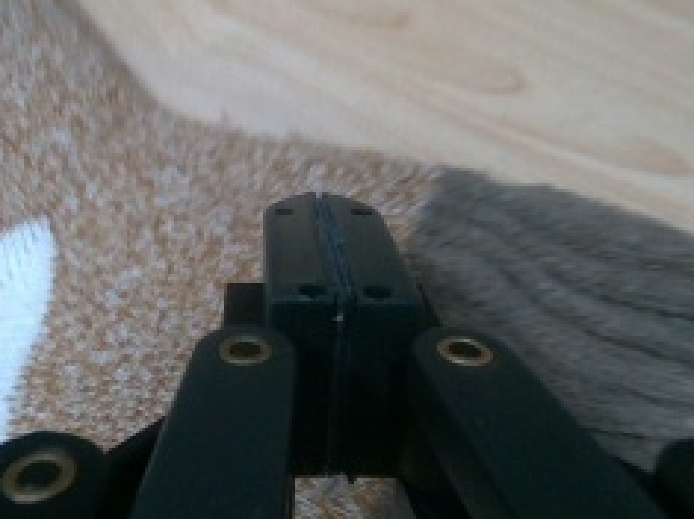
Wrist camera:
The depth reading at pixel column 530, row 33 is 8.2 inches.
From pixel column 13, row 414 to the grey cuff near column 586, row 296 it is 5.9 inches.
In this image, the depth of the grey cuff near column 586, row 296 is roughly 6.9 inches.
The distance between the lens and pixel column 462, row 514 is 2.7 inches.
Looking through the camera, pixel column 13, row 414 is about 6.1 inches away.
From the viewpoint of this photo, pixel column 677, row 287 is 7.0 inches away.
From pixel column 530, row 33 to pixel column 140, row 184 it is 5.1 inches.
